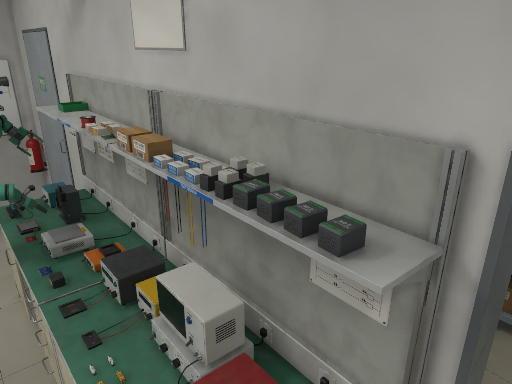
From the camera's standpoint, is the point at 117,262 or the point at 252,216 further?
the point at 117,262

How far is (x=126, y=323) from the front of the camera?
1725 mm

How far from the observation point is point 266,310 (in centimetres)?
159.2

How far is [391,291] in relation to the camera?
1.073 meters

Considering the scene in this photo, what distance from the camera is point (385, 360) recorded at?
1.152 m

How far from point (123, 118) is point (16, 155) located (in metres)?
3.020

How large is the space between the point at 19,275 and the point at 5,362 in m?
0.563

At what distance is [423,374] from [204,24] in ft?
4.624

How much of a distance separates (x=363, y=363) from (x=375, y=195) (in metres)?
0.566

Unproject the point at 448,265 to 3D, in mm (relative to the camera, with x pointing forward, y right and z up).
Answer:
(952, 475, -181)

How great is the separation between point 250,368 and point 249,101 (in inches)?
35.78

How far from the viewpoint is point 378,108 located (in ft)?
3.289

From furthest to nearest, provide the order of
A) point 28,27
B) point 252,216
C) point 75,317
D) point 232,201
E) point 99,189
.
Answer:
point 28,27 → point 99,189 → point 75,317 → point 232,201 → point 252,216

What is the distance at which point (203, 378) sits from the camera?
3.919ft

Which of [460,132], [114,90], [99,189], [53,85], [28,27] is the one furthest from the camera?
[28,27]

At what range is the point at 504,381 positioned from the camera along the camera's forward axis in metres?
2.410

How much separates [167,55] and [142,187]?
869 mm

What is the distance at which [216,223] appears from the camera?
1.747 metres

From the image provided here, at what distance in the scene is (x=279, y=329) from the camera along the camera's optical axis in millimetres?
1509

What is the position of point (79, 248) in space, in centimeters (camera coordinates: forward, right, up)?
(230.3, -105.4, -33.7)

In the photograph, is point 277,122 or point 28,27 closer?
point 277,122

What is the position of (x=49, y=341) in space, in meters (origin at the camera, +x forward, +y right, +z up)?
(2.052, -1.098, -0.795)
